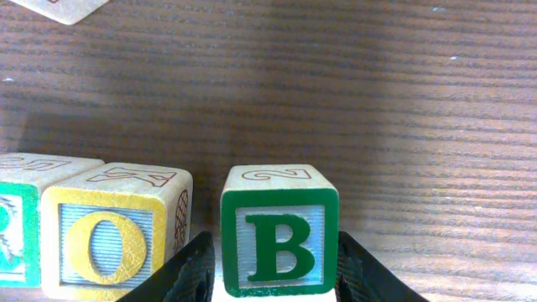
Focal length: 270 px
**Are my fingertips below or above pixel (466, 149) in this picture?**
below

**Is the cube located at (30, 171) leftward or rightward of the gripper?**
left

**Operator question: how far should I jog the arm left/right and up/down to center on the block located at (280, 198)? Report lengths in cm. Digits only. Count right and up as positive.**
(+0.4, +3.1)

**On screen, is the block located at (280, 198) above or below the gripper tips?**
above

